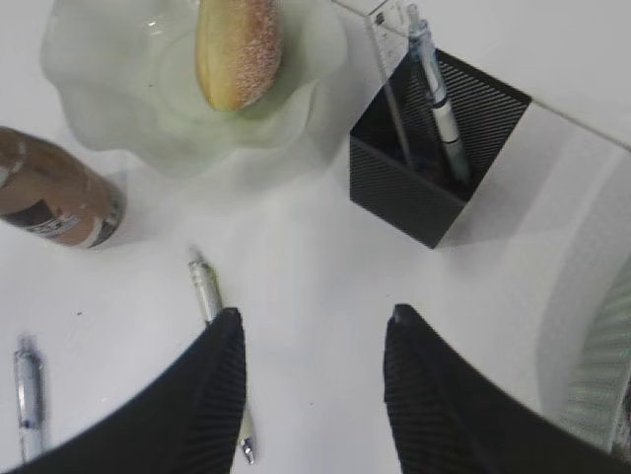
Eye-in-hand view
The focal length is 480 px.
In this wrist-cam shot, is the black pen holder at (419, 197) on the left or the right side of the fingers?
right
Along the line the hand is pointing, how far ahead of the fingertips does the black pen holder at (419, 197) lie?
151 millimetres
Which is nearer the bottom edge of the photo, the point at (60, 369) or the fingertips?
the point at (60, 369)
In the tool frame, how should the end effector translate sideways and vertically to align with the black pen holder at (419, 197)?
right 63 millimetres, down 29 millimetres
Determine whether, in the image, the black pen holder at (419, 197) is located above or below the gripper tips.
above
